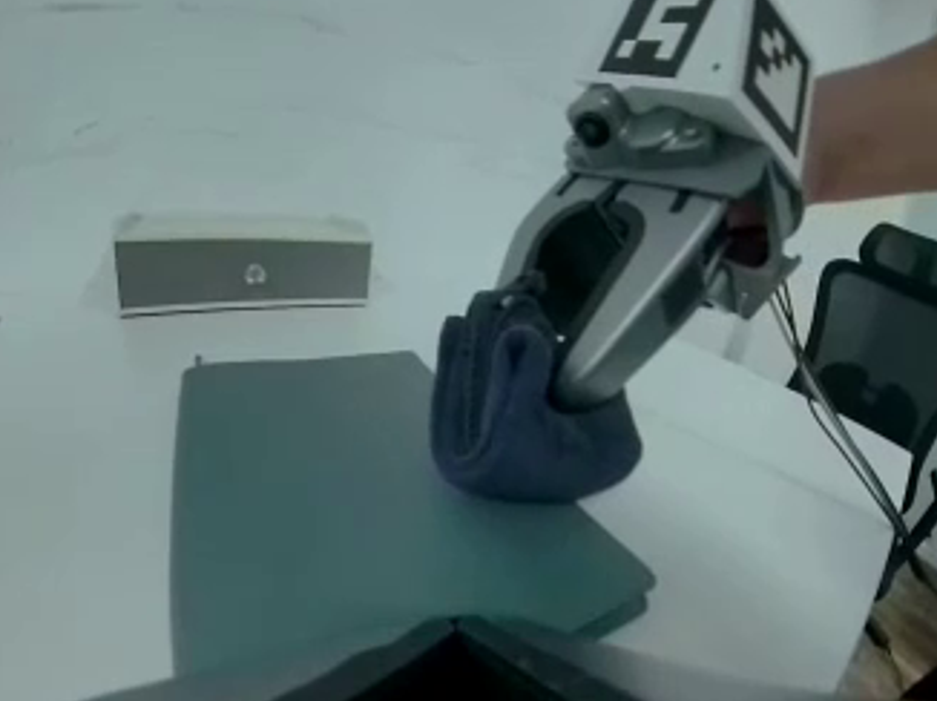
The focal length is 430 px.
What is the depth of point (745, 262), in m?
0.167
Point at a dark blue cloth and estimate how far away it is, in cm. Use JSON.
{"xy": [507, 440], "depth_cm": 14.7}
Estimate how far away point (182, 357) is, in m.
0.273
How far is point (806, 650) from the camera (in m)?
0.125
